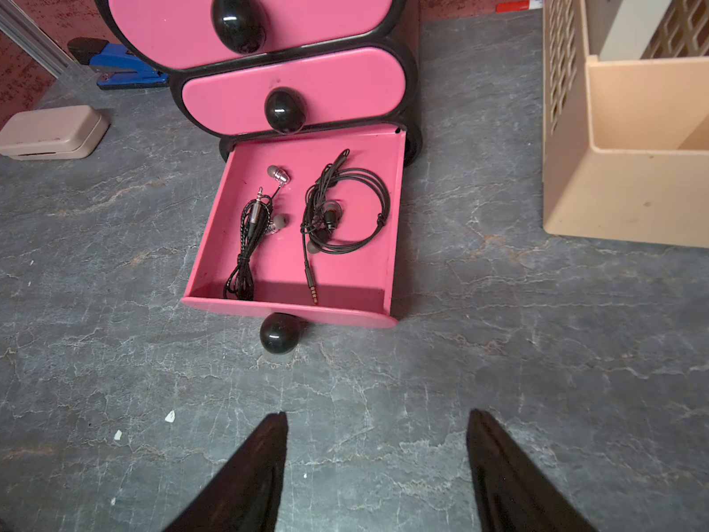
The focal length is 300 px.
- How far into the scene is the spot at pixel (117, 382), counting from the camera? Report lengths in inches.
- around 11.2 in
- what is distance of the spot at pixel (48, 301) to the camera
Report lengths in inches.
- around 13.7 in
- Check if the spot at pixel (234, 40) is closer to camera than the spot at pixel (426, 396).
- yes
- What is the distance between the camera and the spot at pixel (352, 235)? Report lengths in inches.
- around 10.6 in
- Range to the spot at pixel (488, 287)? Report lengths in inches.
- around 9.1 in
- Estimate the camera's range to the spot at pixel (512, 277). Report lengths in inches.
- around 9.0 in
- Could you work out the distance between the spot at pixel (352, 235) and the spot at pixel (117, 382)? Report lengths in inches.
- around 9.7 in
